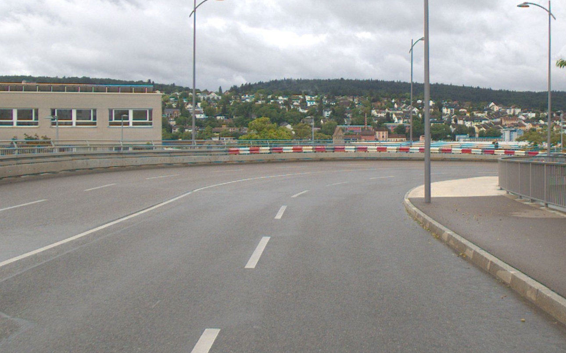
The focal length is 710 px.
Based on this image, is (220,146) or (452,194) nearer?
(452,194)

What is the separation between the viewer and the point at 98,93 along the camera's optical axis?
6633 cm

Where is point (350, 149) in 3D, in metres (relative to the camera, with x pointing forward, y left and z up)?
(48.27, -4.63, 1.79)

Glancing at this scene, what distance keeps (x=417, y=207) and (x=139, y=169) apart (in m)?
18.3

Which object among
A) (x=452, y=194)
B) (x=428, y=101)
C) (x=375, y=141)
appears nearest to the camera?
(x=428, y=101)

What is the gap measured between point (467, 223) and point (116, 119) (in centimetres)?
5761

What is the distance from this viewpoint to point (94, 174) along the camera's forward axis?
2826cm

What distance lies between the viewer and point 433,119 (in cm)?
1805

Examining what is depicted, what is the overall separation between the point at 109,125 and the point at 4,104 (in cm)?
913

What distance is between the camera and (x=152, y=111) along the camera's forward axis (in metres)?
67.6

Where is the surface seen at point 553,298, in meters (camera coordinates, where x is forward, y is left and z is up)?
(6.59, -2.55, -1.10)

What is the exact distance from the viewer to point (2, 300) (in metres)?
6.99

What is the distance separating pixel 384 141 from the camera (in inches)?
1991

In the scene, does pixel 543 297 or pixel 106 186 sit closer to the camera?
pixel 543 297

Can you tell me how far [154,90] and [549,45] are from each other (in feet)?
139

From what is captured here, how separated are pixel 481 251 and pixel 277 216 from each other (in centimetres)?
645

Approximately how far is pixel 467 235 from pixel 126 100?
5882 centimetres

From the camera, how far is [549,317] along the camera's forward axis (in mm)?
6412

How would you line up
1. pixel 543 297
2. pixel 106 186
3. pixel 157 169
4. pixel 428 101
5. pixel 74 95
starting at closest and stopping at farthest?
1. pixel 543 297
2. pixel 428 101
3. pixel 106 186
4. pixel 157 169
5. pixel 74 95

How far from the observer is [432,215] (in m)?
14.8

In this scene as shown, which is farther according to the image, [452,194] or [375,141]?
[375,141]

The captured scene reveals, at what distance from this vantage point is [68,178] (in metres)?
26.3

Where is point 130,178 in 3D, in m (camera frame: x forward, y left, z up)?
(26.62, 5.61, -0.07)
